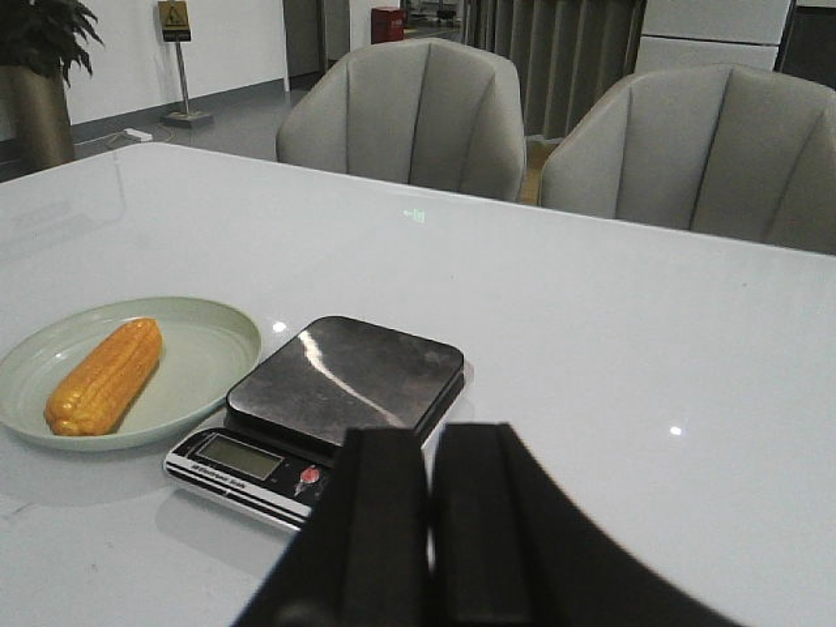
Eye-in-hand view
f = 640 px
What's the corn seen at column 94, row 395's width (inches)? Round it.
2
